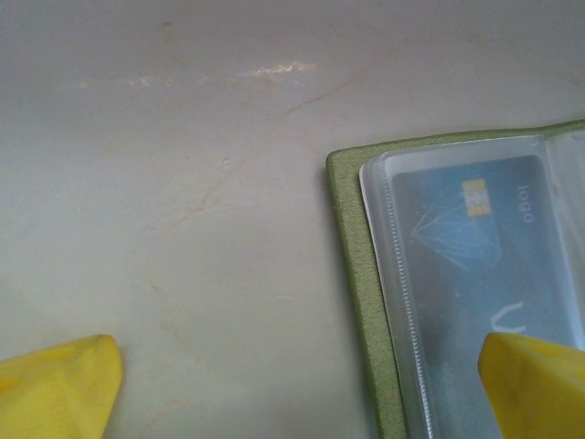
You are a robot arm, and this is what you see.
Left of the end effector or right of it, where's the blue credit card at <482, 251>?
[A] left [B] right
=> B
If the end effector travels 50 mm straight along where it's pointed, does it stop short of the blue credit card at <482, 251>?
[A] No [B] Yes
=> A
